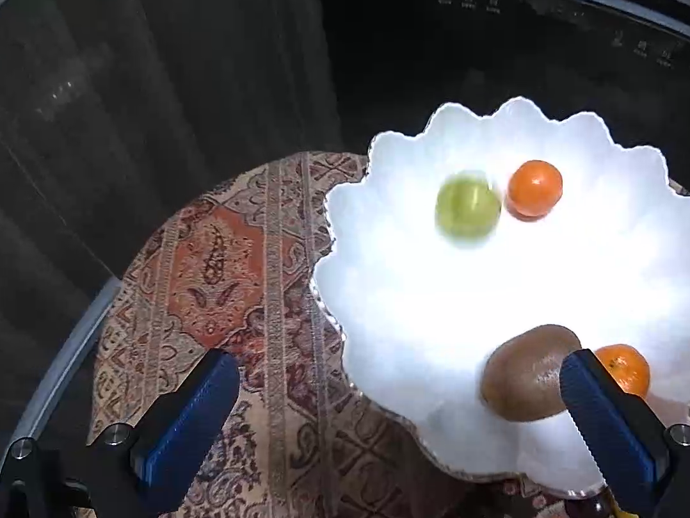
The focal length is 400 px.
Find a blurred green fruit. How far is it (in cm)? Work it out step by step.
Location: (467, 209)
Endpoints: (436, 203), (500, 213)
Span in pixels = sqrt((500 - 436)^2 + (213 - 203)^2) = 65 px
Physical span: about 4.7 cm
Distance = focal length * physical span / span in pixels = 400 * 4.7 / 65 = 28.9 cm
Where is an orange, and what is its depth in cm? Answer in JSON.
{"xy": [535, 189], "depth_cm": 28.0}
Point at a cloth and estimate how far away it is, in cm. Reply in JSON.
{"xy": [288, 445], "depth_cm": 22.4}
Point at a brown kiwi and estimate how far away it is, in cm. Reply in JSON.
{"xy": [525, 372], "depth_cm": 19.7}
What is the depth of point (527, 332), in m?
0.214
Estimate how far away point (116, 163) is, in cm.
32.5
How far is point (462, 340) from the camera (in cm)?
25.9
